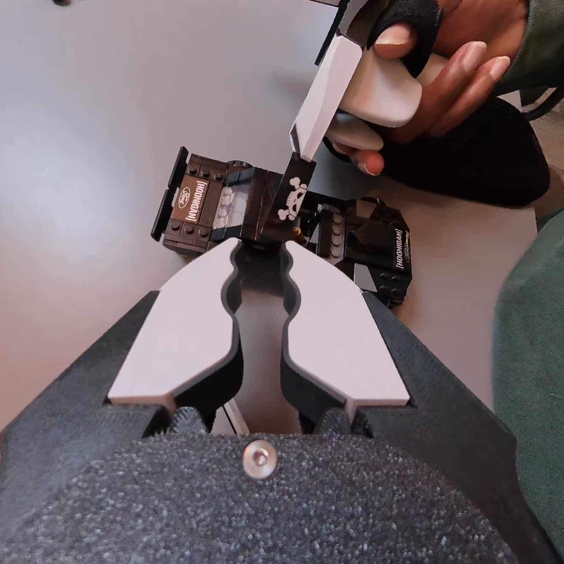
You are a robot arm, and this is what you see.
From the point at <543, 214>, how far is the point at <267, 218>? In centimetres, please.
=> 30.5 centimeters.
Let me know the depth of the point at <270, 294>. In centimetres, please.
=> 18.6 centimeters.
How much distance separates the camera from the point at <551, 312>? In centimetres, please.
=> 19.9 centimeters.
